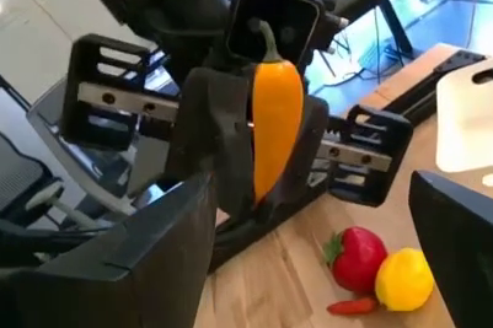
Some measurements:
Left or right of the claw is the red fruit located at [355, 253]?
Right.
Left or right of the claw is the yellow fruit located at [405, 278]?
Right.
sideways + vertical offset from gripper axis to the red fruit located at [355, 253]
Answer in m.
Right by 0.066 m and down by 0.224 m.
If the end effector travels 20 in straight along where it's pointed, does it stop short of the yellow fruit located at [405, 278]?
No.
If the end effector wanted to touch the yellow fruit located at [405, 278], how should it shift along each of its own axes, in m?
Right by 0.108 m, down by 0.223 m and forward by 0.211 m.
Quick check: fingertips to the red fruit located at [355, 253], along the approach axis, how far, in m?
Roughly 0.249 m.
